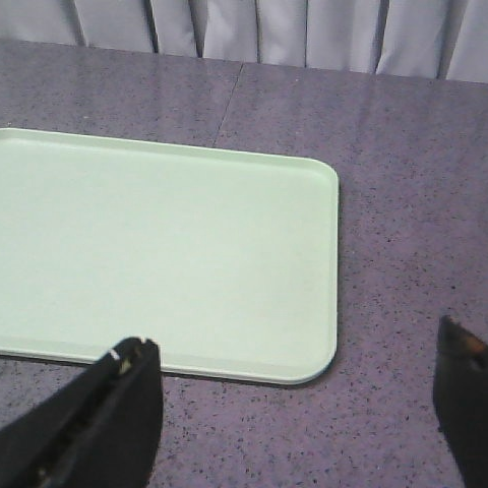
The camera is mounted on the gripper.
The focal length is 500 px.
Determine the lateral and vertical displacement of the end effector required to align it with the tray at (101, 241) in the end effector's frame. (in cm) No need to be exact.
16 centimeters to the left and 9 centimeters down
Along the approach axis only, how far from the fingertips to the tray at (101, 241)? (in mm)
296 millimeters
